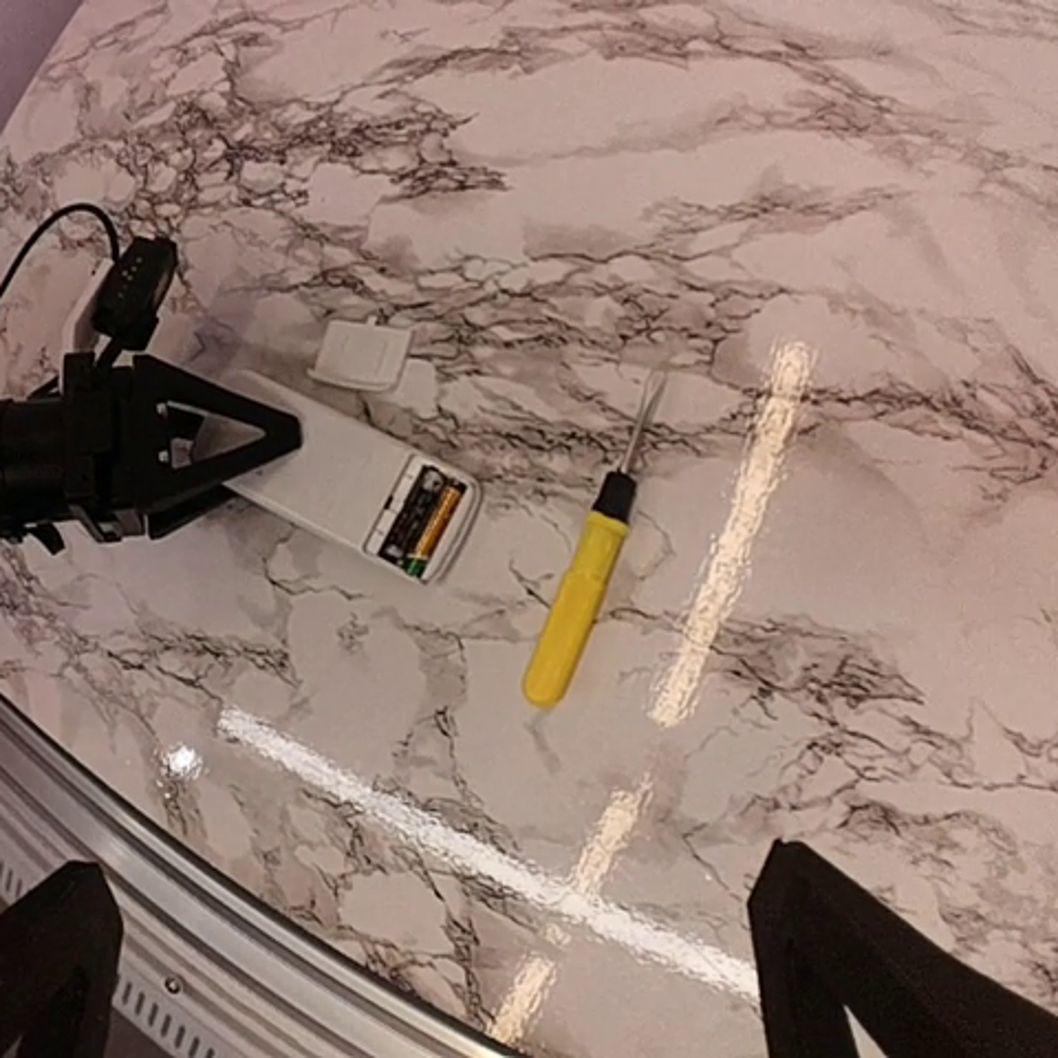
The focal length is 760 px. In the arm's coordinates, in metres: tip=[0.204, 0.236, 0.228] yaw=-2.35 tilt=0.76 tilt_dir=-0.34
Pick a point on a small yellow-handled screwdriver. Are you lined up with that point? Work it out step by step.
Small yellow-handled screwdriver: pixel (574, 616)
Going straight down, the gripper lands at: (632, 753)
Gap right in the picture ≈ -0.020 m
Gap up in the picture ≈ 0.056 m
Picture right, in the arm's axes = (cos(yaw), sin(yaw)) = (cos(-2.35), sin(-2.35)) = (-0.703, -0.711)
Picture up, in the arm's axes = (-sin(yaw), cos(yaw)) = (0.711, -0.703)
Move = gap right · picture right + gap up · picture up = -0.020 · (-0.703, -0.711) + 0.056 · (0.711, -0.703) = (0.054, -0.025) m
New position = tip + move = (0.204, 0.236) + (0.054, -0.025) = (0.258, 0.211) m
Distance to move = √(0.054² + (-0.025)²) = 0.060 m
Lined up (within 0.02 m)? 0.060 ≥ 0.02, so no
